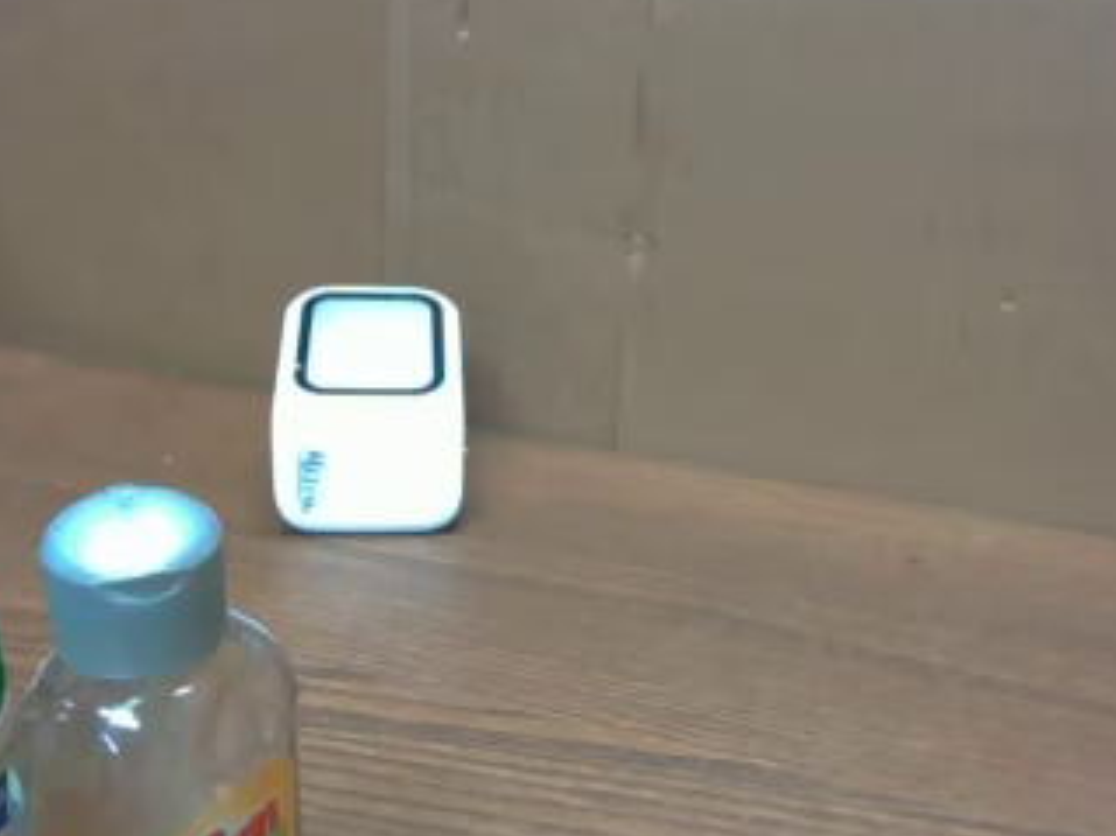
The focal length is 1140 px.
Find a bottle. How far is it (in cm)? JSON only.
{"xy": [155, 809], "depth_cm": 21.3}
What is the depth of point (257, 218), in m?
0.677
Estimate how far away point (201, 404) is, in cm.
68.8
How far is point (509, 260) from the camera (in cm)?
63.9
